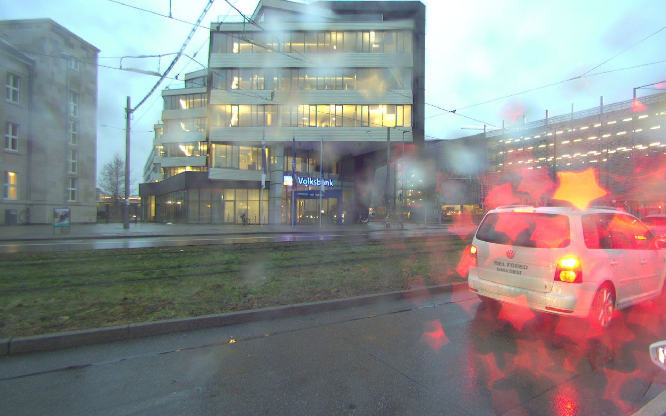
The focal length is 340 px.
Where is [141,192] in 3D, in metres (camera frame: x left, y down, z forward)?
(30.36, -2.71, 53.47)

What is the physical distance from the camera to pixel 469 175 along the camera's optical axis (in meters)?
41.1

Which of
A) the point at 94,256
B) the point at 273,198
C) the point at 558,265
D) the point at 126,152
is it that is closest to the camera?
the point at 558,265

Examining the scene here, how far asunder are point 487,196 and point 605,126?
147 feet

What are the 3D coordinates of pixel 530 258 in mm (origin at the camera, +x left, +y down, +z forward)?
(-2622, 617, 4586)

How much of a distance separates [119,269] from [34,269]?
5.88 ft

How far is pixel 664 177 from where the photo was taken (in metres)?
20.2

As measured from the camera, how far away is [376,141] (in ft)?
117

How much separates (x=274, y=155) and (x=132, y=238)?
71.6ft

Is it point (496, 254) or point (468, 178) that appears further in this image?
point (468, 178)

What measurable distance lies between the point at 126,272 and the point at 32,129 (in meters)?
28.3

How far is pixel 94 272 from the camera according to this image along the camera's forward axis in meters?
7.29

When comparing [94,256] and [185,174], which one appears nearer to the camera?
[94,256]

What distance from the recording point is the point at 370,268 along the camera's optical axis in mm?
7903

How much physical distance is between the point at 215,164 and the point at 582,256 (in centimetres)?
3520

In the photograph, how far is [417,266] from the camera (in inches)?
327

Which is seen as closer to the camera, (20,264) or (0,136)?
(20,264)

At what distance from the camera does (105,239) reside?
15.0 m

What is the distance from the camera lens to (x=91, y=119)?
31.1 meters

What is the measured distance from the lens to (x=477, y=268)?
17.0ft

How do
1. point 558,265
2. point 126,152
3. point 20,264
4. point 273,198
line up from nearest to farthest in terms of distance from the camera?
point 558,265
point 20,264
point 126,152
point 273,198

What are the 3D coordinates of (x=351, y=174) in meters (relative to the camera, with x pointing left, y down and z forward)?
(-2.07, -4.42, 43.93)

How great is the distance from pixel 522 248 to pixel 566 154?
3396 inches
